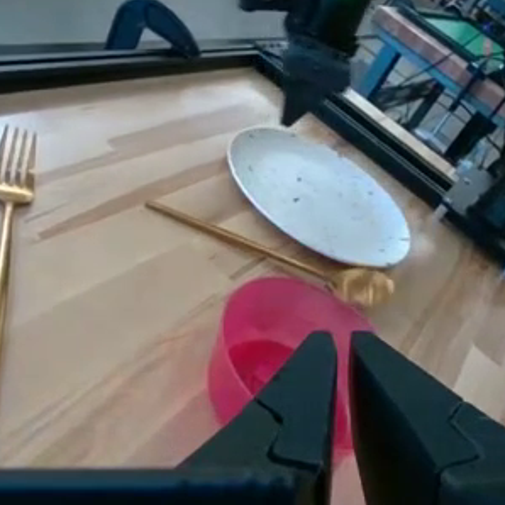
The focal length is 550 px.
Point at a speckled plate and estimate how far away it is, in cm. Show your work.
Location: (309, 190)
Edges: (232, 140), (406, 255)
Size in pixels = sqrt((406 - 232)**2 + (255 - 140)**2) = 209 px
True size ~ 21.0 cm
Depth = focal length * true size / size in pixels = 550 * 21.0 / 209 = 55.3 cm
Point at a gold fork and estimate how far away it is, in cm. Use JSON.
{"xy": [12, 180], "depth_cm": 36.1}
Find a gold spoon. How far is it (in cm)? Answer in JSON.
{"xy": [361, 285], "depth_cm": 46.9}
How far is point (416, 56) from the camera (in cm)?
176.4
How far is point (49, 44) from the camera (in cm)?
239.0
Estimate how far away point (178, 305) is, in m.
0.359
